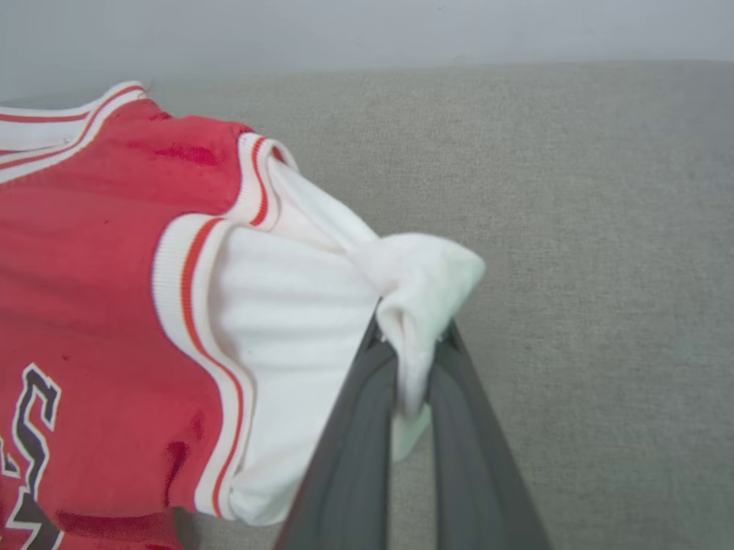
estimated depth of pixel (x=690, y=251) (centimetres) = 20.1
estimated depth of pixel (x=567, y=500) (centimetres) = 16.5
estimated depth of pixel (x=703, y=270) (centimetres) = 19.5
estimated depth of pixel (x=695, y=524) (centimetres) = 14.9
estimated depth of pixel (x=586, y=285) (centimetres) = 20.5
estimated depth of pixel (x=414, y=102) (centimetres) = 31.1
